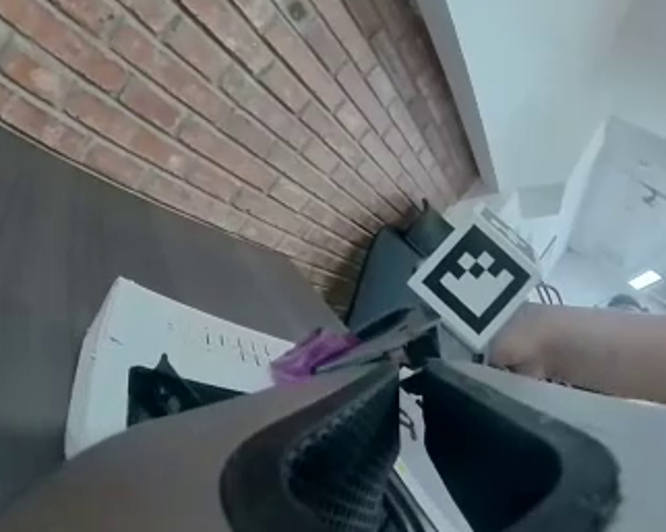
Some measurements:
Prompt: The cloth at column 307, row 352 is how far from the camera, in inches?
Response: 11.0 in.

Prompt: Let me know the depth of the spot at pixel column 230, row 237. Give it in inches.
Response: 28.4 in.

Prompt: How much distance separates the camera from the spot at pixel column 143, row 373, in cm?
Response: 19.0 cm.

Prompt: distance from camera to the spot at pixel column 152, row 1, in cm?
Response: 35.2 cm.

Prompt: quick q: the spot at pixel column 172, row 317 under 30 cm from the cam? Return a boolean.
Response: True

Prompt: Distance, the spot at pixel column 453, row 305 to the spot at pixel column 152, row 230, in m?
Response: 0.489 m.

